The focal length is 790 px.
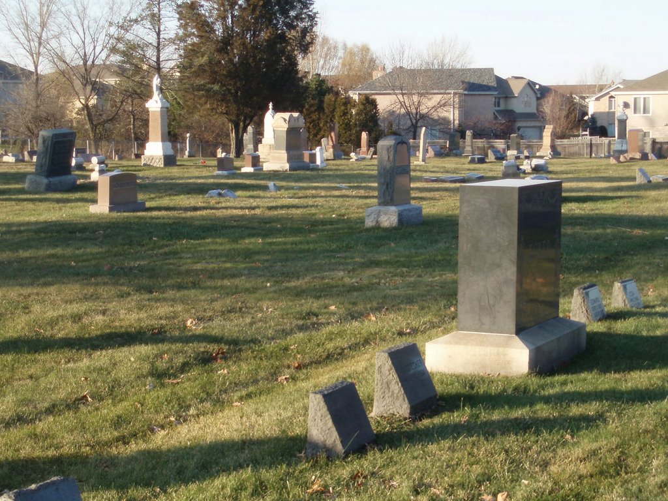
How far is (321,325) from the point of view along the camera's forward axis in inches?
330

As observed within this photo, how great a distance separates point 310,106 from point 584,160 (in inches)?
793

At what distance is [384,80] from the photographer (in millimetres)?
67375

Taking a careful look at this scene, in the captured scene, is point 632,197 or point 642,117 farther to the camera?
point 642,117

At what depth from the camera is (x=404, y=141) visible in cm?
1606

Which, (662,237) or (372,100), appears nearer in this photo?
(662,237)

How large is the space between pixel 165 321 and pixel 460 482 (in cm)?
522

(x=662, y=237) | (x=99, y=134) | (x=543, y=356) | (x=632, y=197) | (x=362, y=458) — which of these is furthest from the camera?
(x=99, y=134)

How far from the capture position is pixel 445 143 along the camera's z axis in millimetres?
52312

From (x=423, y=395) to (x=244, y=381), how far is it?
1.99 meters

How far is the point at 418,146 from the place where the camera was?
4916 centimetres

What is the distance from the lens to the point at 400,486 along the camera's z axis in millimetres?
4078

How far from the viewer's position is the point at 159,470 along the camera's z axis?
4715 mm

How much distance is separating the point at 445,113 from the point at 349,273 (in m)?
57.4

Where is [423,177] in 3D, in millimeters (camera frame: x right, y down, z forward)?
(3010, -2480, 26844)

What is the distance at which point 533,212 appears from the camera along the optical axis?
6094 mm

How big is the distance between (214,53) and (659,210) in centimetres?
3138

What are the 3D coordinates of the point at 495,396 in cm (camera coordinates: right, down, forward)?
(110, 99, 539)

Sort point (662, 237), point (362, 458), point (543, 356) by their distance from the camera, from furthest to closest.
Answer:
1. point (662, 237)
2. point (543, 356)
3. point (362, 458)

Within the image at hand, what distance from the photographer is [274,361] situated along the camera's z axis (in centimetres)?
718

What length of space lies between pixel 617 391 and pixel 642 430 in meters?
0.71

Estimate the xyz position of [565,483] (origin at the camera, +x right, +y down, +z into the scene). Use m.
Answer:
(1.18, 1.19, 4.05)

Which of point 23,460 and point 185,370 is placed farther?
point 185,370
